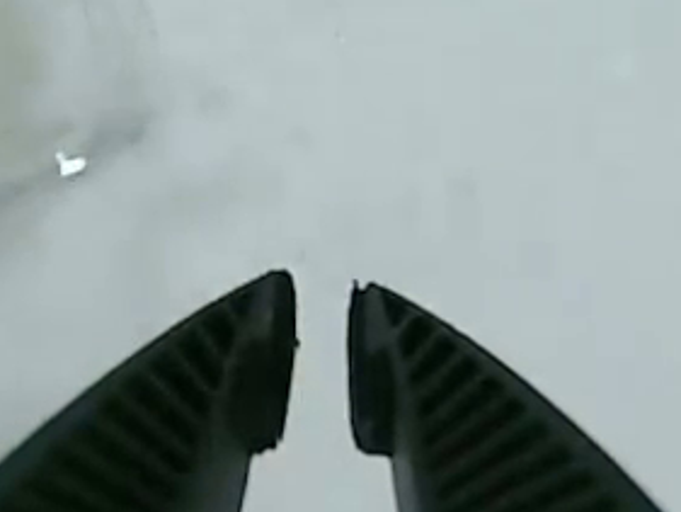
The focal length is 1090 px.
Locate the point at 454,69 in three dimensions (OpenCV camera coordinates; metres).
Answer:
(0.020, -0.033, 0.194)

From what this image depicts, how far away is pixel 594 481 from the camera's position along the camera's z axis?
0.331 feet

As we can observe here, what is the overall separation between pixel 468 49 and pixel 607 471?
10.9 cm

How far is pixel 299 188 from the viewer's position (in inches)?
7.17

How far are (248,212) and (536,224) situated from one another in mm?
63

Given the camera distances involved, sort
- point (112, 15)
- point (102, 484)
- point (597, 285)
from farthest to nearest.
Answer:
point (597, 285)
point (112, 15)
point (102, 484)

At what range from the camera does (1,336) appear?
162mm

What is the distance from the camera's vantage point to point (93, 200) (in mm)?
165

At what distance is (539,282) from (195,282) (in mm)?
74

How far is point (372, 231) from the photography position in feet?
0.630

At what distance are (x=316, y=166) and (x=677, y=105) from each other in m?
0.089

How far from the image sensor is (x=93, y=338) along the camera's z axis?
0.550 ft

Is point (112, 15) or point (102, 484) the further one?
point (112, 15)

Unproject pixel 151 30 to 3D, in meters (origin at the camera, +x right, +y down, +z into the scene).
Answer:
(-0.028, -0.034, 0.164)

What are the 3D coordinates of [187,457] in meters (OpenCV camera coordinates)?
(-0.015, 0.019, 0.108)

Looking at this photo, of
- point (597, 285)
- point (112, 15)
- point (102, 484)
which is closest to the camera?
point (102, 484)

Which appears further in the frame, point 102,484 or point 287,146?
point 287,146

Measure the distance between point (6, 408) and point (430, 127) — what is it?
0.277ft

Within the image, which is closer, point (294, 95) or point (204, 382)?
point (204, 382)

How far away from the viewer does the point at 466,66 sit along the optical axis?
0.195 m

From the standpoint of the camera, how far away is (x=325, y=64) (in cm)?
17.9

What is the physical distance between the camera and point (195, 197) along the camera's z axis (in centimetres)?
17.2

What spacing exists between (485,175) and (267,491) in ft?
0.227
